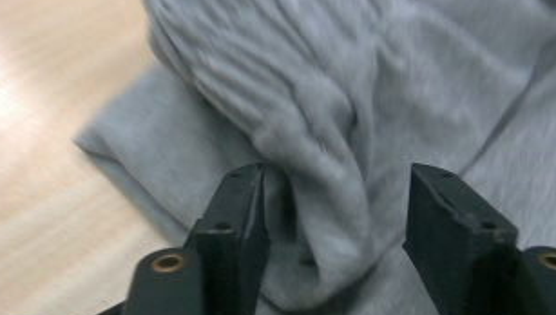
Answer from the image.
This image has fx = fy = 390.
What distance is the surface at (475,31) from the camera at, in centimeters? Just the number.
13.2
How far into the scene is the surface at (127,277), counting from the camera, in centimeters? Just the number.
11.8
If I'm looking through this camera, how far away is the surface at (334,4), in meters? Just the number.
0.115
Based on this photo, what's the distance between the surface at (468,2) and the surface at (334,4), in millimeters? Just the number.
50
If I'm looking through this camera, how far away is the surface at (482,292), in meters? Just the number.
0.067
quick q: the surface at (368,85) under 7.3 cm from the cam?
No.
